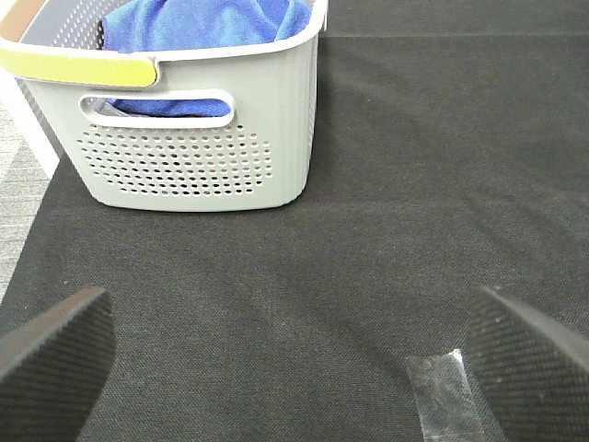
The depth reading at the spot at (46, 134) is 23 inches.
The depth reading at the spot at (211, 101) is 15 inches.
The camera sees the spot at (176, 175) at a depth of 17 inches.
